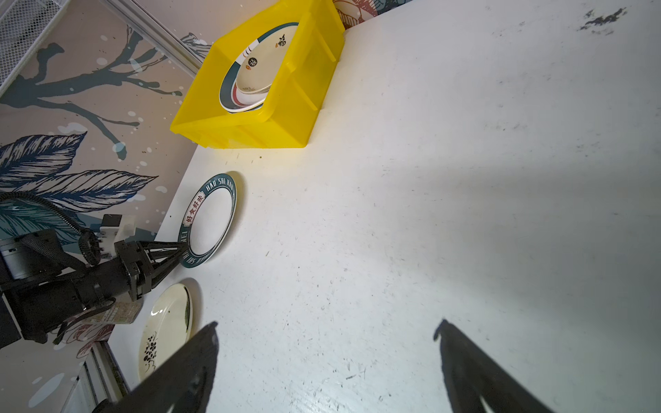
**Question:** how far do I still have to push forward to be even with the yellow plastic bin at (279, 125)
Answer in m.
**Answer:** 0.285 m ahead.

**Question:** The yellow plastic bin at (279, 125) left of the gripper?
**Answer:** yes

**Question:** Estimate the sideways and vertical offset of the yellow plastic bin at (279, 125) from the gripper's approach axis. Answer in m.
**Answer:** It's 0.069 m to the left and 0.031 m up.

